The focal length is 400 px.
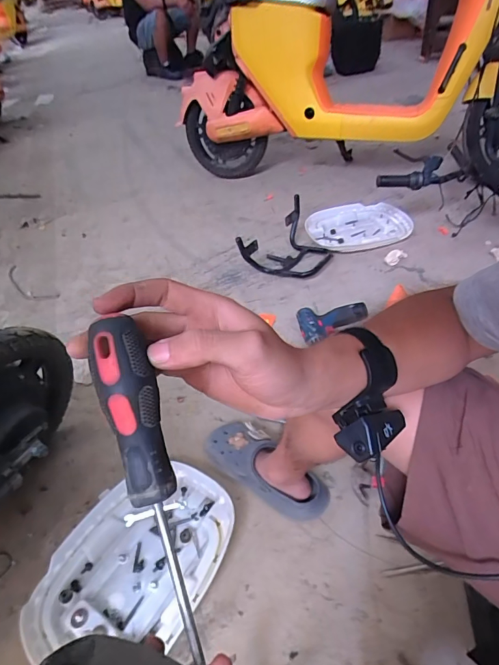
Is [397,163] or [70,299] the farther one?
[397,163]

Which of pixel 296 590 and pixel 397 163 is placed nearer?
pixel 296 590

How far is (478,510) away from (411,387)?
134 millimetres

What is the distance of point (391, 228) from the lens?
54.74 inches

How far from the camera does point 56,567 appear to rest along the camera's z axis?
2.244ft

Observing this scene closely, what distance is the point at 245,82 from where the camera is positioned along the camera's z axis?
172.9 cm

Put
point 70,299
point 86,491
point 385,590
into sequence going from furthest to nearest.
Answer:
point 70,299, point 86,491, point 385,590

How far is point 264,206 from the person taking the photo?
1714 millimetres

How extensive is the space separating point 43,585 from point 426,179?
1.378 metres

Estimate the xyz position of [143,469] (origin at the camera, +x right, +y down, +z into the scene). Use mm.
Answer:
(-56, 73, 213)

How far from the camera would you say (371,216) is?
1.471 meters

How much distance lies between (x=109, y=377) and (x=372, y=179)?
177.0 cm

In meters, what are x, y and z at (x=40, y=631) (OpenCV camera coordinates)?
(-0.327, 0.471, 0.626)

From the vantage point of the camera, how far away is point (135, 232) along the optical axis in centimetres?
159.1

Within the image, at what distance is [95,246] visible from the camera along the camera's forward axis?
5.138 feet

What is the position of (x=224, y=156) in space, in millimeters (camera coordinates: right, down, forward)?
(-111, -813, 1889)

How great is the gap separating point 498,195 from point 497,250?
0.909 ft

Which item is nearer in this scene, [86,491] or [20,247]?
[86,491]

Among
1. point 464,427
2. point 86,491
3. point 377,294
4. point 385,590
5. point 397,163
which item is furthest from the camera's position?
point 397,163

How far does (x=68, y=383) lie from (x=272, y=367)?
749mm

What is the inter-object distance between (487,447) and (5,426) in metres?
0.697

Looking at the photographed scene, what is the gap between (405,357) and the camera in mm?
335

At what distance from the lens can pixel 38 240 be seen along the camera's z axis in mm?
1636
